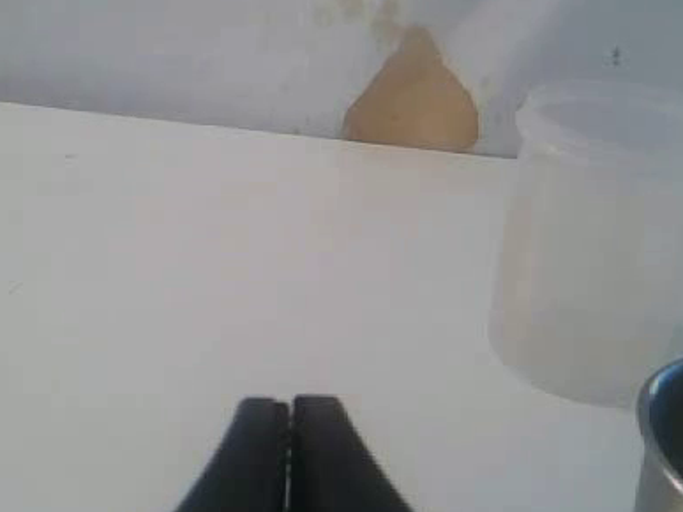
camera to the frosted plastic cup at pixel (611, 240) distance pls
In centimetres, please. It's roughly 41.4 centimetres from the lens.
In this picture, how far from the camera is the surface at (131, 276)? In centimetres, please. It's 51.8 centimetres away.
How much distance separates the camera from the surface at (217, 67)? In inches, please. The depth is 28.1 inches.
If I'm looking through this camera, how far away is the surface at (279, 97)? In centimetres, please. Roughly 72.3 centimetres from the viewpoint.
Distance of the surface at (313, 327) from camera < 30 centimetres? Nope
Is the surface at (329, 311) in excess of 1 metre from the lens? Nope
